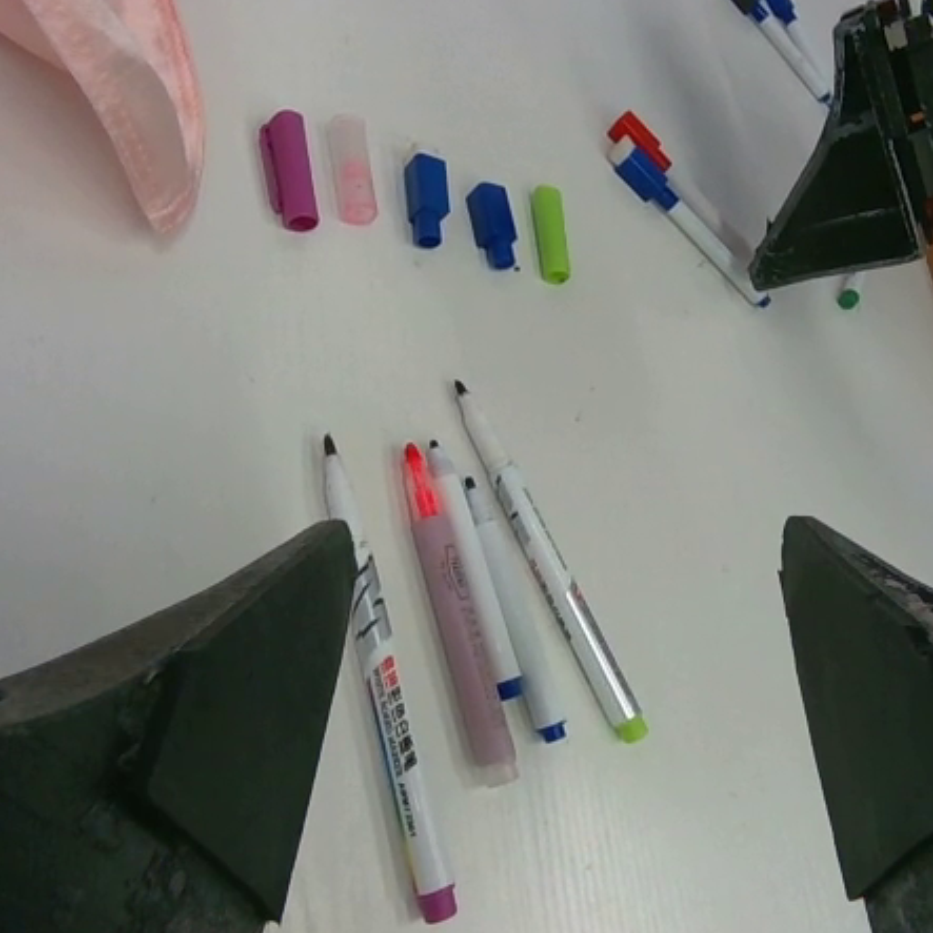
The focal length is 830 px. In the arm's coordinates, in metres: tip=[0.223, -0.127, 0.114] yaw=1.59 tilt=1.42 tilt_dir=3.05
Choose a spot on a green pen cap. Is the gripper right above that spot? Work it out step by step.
Green pen cap: pixel (548, 205)
Spot straight below the gripper: (331, 657)
Offset right in the picture ~ 0.062 m
Offset up in the picture ~ 0.193 m
Picture right, in the arm's axes = (cos(yaw), sin(yaw)) = (cos(1.59), sin(1.59)) = (-0.019, 1.000)
Picture up, in the arm's axes = (-sin(yaw), cos(yaw)) = (-1.000, -0.019)
Move = offset right * picture right + offset up * picture up = 0.062 * (-0.019, 1.000) + 0.193 * (-1.000, -0.019) = (-0.194, 0.058) m
New position = tip + move = (0.223, -0.127) + (-0.194, 0.058) = (0.029, -0.069) m
Distance to move = sqrt((-0.194)**2 + 0.058**2) = 0.202 m
Lined up (within 0.02 m)? 0.202 >= 0.02, so no
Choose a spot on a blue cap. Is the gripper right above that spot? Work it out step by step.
Blue cap: pixel (426, 173)
Spot straight below the gripper: (331, 657)
Offset right in the picture ~ 0.005 m
Offset up in the picture ~ 0.174 m
Picture right, in the arm's axes = (cos(yaw), sin(yaw)) = (cos(1.59), sin(1.59)) = (-0.019, 1.000)
Picture up, in the arm's axes = (-sin(yaw), cos(yaw)) = (-1.000, -0.019)
Move = offset right * picture right + offset up * picture up = 0.005 * (-0.019, 1.000) + 0.174 * (-1.000, -0.019) = (-0.174, 0.002) m
New position = tip + move = (0.223, -0.127) + (-0.174, 0.002) = (0.049, -0.125) m
Distance to move = sqrt((-0.174)**2 + 0.002**2) = 0.174 m
Lined up (within 0.02 m)? 0.174 >= 0.02, so no
